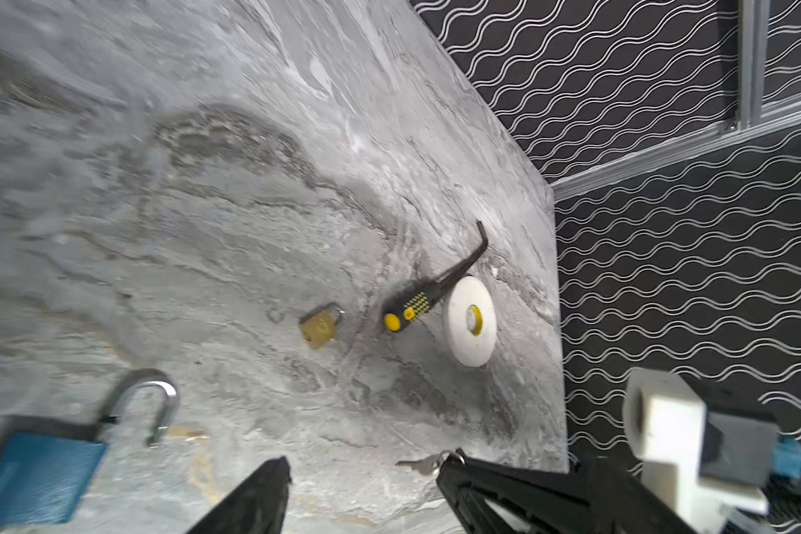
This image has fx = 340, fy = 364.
> Depth estimate for the blue padlock @ (45, 462), please. Give it in mm. No need to be exact.
163 millimeters
> side-to-side offset of the black-and-yellow screwdriver from fingertips
Give it in mm. No need to be exact.
32 millimeters left
> What is the Euclidean distance from the gripper fingertips to the brass padlock @ (316, 325), in mm? No need to be exact.
222 millimeters
> From the jaws, how far left or right is the blue padlock @ (45, 462), in mm? No need to be exact.
189 millimeters left
> Forward gap along the gripper's pointing direction between gripper tips and the black-and-yellow screwdriver, in mm? No need to be exact.
245 millimeters
